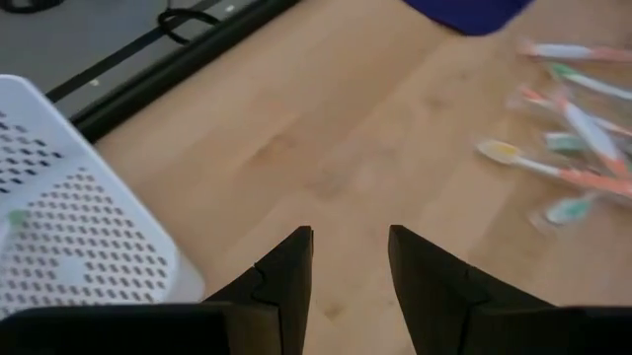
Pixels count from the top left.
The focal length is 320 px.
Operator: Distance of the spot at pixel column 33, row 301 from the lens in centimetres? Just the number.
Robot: 22.3
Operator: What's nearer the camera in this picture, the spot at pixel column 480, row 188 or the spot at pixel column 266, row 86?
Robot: spot at pixel column 480, row 188
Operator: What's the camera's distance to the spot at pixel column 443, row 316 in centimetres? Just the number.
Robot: 6.8
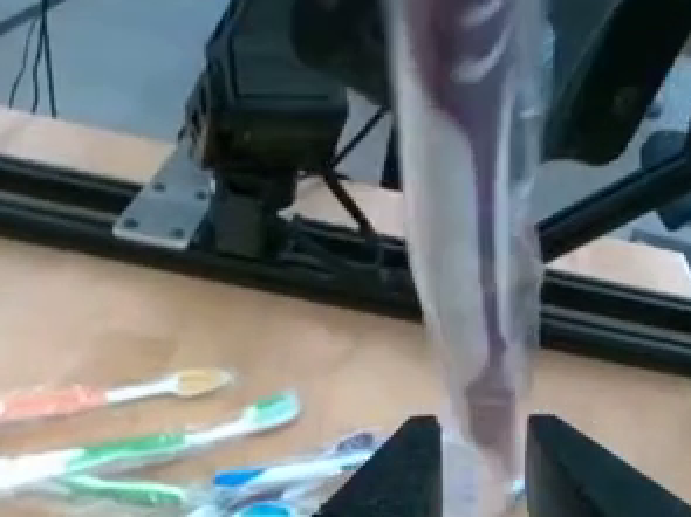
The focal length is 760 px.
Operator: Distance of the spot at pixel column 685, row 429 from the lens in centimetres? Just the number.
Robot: 45.4
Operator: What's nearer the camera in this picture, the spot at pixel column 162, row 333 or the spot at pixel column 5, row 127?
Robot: spot at pixel column 162, row 333
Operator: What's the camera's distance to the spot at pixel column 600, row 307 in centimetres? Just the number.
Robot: 53.0
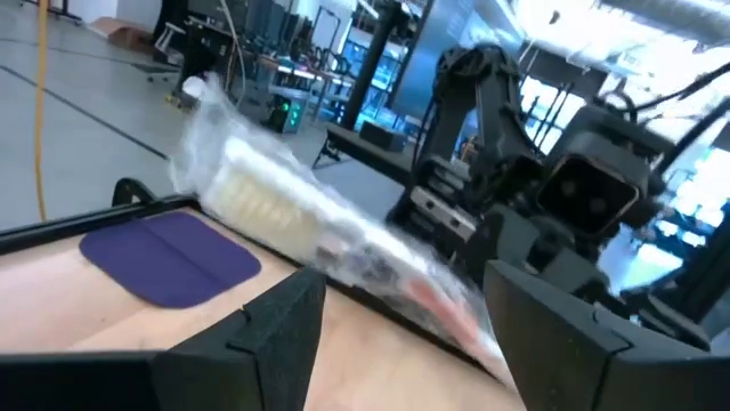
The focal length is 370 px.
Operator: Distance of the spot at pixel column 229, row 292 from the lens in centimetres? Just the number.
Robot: 49.0
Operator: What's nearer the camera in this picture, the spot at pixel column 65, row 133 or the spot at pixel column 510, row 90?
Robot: spot at pixel column 510, row 90
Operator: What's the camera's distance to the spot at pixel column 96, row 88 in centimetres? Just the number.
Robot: 383.3
